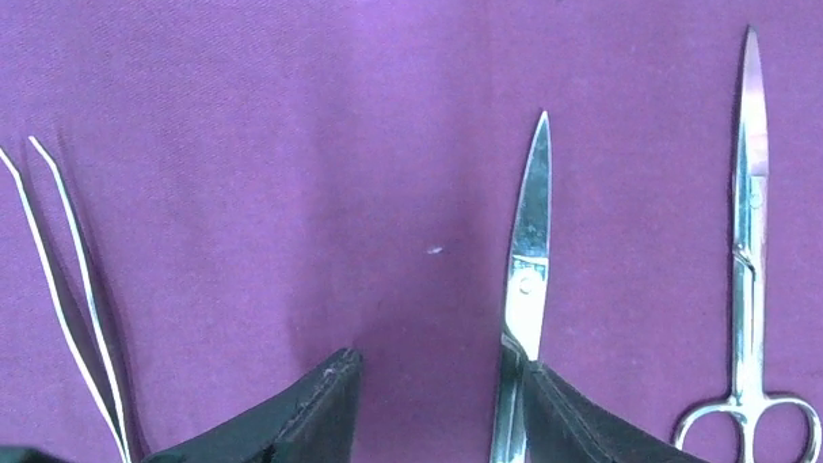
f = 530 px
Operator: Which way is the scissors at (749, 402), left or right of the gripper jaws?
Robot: right
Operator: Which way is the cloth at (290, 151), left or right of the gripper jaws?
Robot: left
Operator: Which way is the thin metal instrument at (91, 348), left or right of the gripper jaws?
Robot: left
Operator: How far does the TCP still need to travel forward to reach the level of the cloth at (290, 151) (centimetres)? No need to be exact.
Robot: approximately 4 cm
